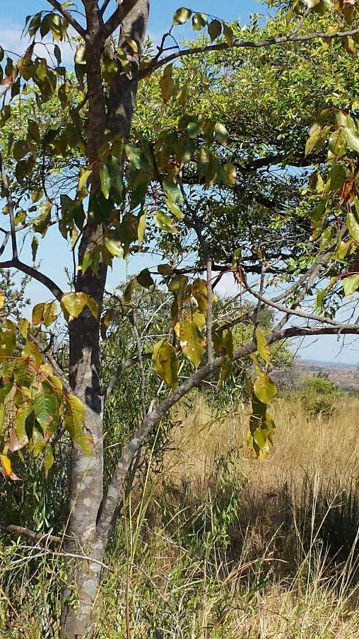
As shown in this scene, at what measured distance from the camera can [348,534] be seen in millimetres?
6846

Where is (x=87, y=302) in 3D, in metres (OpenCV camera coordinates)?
(-0.21, -0.04, 2.39)

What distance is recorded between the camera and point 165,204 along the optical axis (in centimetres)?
343

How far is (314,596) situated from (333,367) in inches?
1026

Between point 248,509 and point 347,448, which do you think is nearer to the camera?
point 248,509

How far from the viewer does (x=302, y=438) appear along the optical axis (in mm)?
10247

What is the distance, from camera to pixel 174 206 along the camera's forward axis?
8.96ft

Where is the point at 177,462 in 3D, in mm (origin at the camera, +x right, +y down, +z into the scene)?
(-17, 775, 5783)

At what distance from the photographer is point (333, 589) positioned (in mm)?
5390

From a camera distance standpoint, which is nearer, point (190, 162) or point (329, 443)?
point (190, 162)

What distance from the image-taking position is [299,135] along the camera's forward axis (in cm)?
591

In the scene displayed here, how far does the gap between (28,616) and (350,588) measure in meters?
2.43

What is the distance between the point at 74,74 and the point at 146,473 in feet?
5.23

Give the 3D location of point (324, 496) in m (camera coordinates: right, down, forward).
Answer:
(1.01, 1.22, 7.46)

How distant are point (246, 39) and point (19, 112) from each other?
1388 mm

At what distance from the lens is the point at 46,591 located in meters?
3.08

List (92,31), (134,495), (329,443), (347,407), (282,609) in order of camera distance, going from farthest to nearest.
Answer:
(347,407), (329,443), (134,495), (282,609), (92,31)

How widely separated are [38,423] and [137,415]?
272cm

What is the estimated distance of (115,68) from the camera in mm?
3222

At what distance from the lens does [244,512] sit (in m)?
6.92

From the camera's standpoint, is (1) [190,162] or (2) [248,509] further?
(2) [248,509]

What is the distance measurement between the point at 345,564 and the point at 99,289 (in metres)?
2.53

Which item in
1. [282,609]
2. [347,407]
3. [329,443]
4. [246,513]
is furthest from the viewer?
[347,407]
